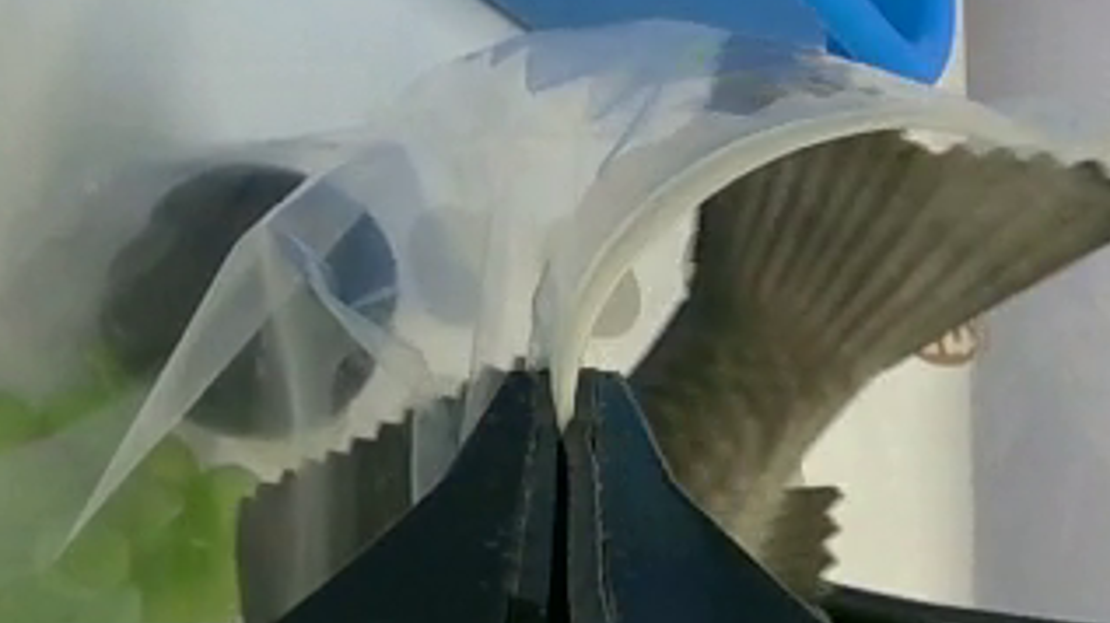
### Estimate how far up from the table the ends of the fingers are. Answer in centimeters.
I'd estimate 19.3 cm.

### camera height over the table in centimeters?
The camera is at 28.4 cm.

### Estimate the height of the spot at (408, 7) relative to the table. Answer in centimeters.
It's 0.0 cm up.

